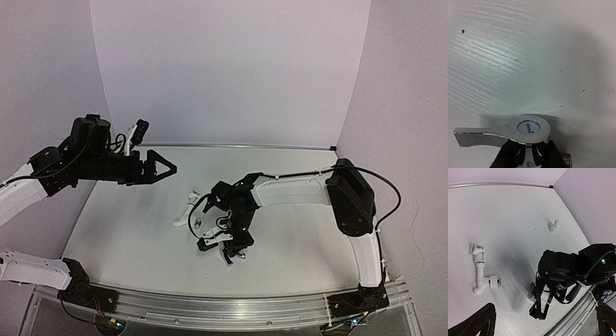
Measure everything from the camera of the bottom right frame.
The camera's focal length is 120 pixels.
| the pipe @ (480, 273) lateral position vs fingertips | 200 mm left |
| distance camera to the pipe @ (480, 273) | 309 mm |
